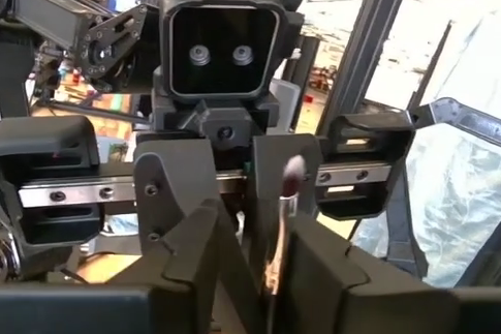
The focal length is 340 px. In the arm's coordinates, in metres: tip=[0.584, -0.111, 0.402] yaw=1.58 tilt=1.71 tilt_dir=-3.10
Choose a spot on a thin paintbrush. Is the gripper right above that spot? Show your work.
Thin paintbrush: pixel (282, 222)
Where the gripper would land: (241, 236)
Offset right in the picture: about 0.006 m
Offset up in the picture: about -0.021 m (measured in the arm's xy plane; from this camera angle, the point appears above the landing spot)
Picture right, in the arm's axes = (cos(yaw), sin(yaw)) = (cos(1.58), sin(1.58)) = (-0.009, 1.000)
Picture up, in the arm's axes = (-sin(yaw), cos(yaw)) = (-1.000, -0.009)
Move = offset right * picture right + offset up * picture up = 0.006 * (-0.009, 1.000) + (-0.021) * (-1.000, -0.009) = (0.021, 0.006) m
Goal = tip + move = (0.584, -0.111) + (0.021, 0.006) = (0.605, -0.105) m
Distance to move = sqrt(0.021^2 + 0.006^2) = 0.022 m
Lined up (within 0.02 m)? 0.022 >= 0.02, so no
